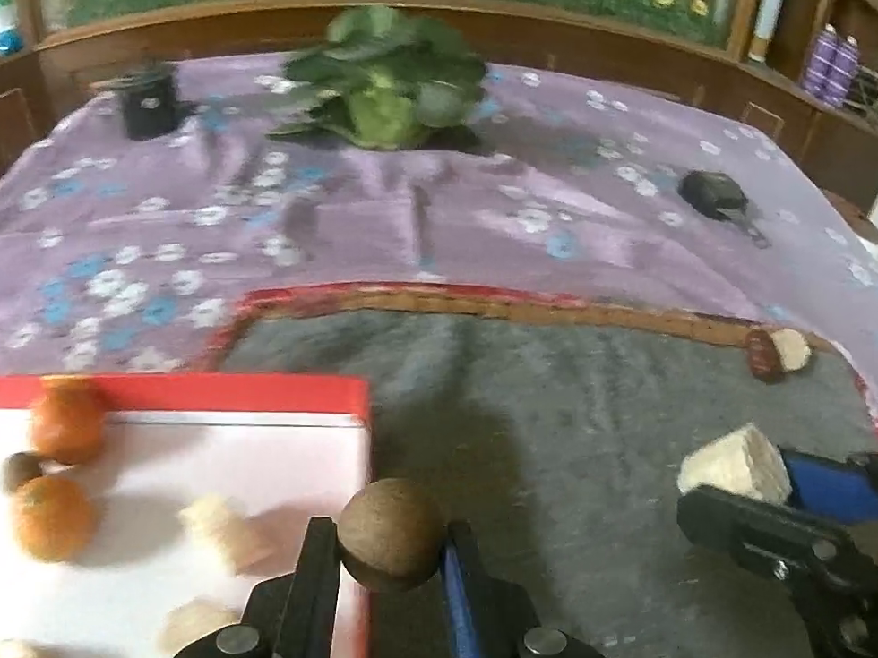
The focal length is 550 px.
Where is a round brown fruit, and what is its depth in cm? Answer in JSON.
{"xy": [391, 535], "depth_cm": 10.6}
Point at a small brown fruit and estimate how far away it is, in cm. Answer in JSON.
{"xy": [21, 470], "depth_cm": 18.6}
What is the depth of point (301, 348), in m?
0.253
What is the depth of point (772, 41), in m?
1.054
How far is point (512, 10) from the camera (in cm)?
100.4
